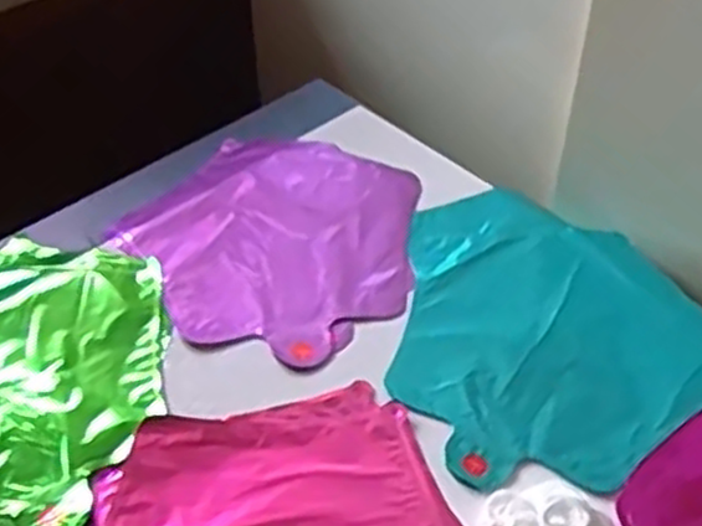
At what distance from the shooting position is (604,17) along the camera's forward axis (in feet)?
2.163

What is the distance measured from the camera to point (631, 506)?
537mm

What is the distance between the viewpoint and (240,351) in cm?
63.0

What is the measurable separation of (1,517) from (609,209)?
1.633ft

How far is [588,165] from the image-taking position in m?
0.730

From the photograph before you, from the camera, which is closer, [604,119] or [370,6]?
[604,119]

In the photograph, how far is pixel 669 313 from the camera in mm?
657

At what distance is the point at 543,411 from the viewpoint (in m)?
0.591

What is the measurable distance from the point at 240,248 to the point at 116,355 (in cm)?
13.8

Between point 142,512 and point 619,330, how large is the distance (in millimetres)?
347

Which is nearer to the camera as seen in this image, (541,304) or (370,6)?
(541,304)

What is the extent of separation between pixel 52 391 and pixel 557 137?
0.431 meters

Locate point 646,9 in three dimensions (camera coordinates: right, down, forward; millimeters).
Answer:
(201, -172, 640)

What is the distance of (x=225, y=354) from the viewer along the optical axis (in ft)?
2.069

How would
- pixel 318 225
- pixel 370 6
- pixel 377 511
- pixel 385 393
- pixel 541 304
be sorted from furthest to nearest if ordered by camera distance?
1. pixel 370 6
2. pixel 318 225
3. pixel 541 304
4. pixel 385 393
5. pixel 377 511

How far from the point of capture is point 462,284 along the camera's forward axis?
68.1cm

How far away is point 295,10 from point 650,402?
85.9 centimetres

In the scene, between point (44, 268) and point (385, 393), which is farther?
point (44, 268)

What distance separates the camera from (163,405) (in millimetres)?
587

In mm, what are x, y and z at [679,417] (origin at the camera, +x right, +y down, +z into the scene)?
(211, 100, 587)

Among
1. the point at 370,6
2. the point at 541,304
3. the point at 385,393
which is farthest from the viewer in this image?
the point at 370,6

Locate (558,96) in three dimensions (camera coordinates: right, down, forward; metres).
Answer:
(0.162, -0.129, 0.728)

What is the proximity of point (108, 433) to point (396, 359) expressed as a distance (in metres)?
0.196
